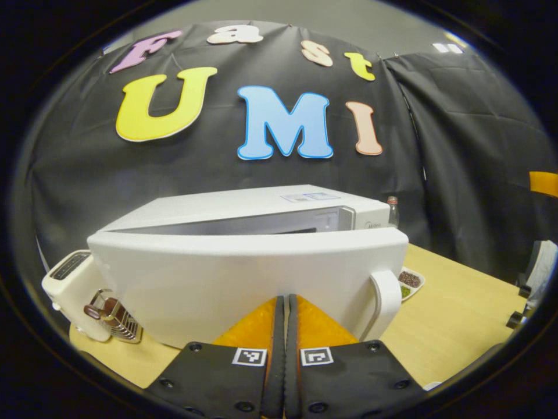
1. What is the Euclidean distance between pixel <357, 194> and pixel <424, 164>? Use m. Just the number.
0.56
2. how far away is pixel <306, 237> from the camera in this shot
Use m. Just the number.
0.15
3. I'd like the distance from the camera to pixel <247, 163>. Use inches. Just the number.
23
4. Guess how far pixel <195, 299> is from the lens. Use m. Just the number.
0.13
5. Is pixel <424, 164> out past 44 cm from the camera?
yes
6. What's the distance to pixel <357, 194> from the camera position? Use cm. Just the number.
73
